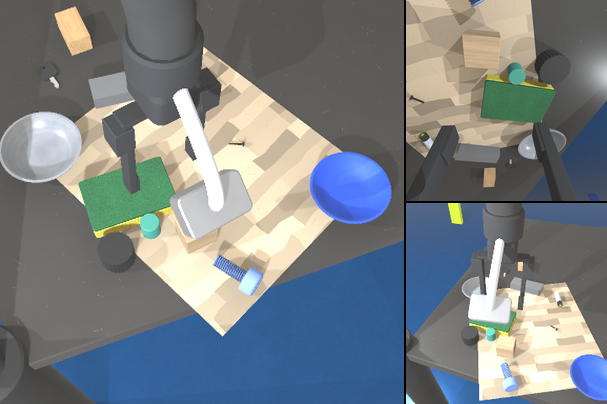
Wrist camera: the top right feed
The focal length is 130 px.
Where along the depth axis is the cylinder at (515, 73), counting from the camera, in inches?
The camera sees the cylinder at (515, 73) at a depth of 6.6in.
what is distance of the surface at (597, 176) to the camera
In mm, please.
In camera coordinates, the surface at (597, 176) has a depth of 2015mm.
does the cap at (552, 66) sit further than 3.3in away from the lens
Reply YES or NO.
YES
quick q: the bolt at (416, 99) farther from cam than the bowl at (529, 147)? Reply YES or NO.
NO
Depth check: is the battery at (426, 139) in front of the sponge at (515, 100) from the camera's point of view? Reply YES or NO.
NO
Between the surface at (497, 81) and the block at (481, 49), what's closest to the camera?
Between the surface at (497, 81) and the block at (481, 49), the one that comes first in depth is the block at (481, 49).
